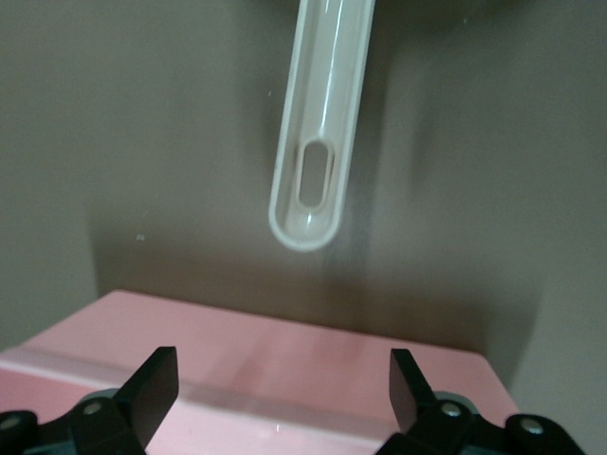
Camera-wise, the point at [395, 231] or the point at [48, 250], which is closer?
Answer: The point at [395, 231].
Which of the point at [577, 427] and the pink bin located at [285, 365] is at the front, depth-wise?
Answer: The pink bin located at [285, 365].
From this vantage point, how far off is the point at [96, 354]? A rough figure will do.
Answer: About 213 millimeters.
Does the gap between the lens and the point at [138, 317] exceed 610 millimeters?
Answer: No.
